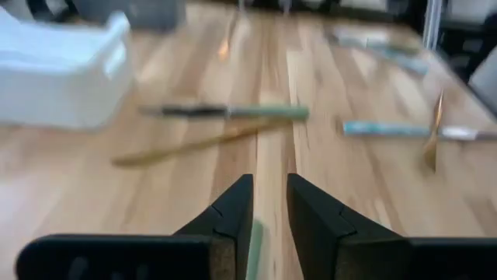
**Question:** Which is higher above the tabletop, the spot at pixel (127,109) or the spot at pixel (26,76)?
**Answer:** The spot at pixel (26,76).

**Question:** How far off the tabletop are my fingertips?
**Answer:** Approx. 11.7 cm.

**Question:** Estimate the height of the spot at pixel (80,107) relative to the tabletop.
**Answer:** Approx. 3.2 cm.

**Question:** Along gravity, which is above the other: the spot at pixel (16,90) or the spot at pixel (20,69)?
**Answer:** The spot at pixel (20,69).

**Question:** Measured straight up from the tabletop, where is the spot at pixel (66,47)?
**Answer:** Approx. 3.6 cm.

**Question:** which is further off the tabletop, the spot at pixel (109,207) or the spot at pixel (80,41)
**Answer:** The spot at pixel (80,41).

